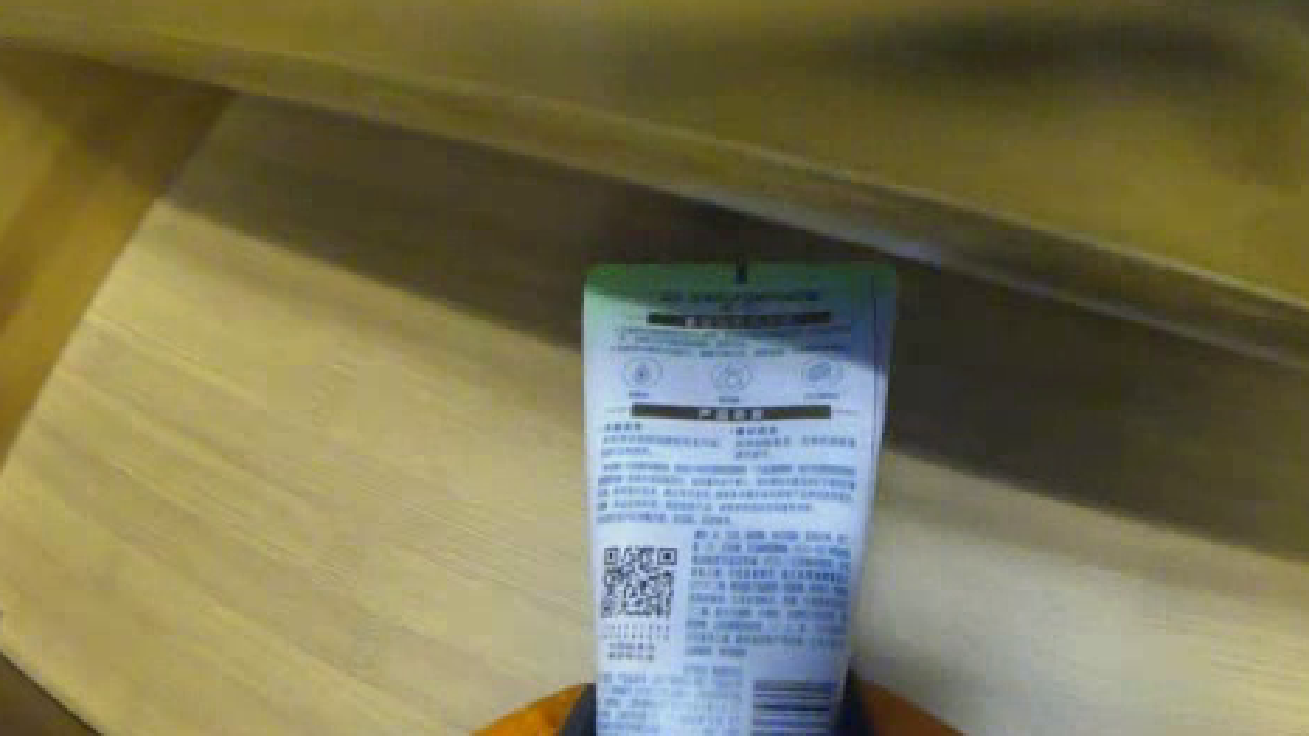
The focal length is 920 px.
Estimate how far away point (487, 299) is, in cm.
23.2
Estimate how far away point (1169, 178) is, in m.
0.10
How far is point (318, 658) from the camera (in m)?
0.19
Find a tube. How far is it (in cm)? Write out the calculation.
Pixel: (734, 667)
Opposite edges: (596, 643), (849, 643)
Apparent size = 849 - 596 = 253 px
Actual size: about 3.5 cm
Distance = focal length * actual size / apparent size = 920 * 3.5 / 253 = 12.7 cm
